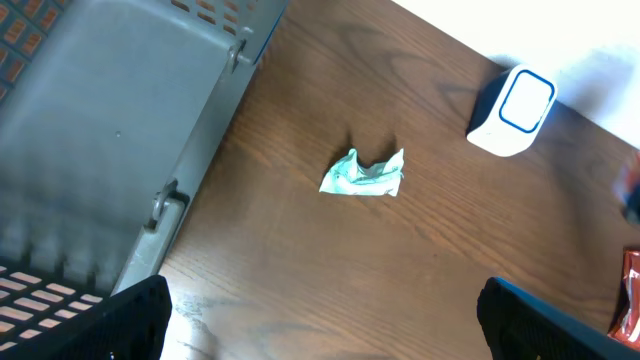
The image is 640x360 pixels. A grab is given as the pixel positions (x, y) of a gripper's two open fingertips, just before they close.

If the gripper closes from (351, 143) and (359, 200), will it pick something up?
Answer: Yes

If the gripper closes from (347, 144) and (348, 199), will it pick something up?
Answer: Yes

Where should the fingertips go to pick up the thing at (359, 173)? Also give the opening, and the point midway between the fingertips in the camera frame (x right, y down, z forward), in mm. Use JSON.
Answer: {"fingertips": [[352, 145], [361, 200]], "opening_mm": 87, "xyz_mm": [55, -11, 505]}

